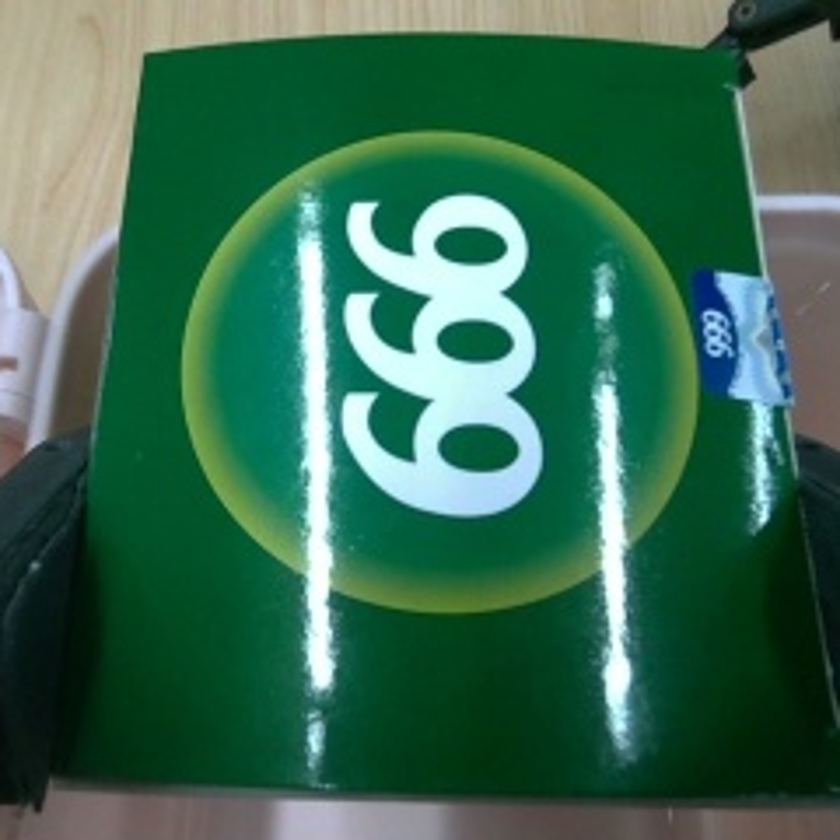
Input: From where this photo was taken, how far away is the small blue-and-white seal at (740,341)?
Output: 7.3 cm
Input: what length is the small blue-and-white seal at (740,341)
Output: 1.3 cm
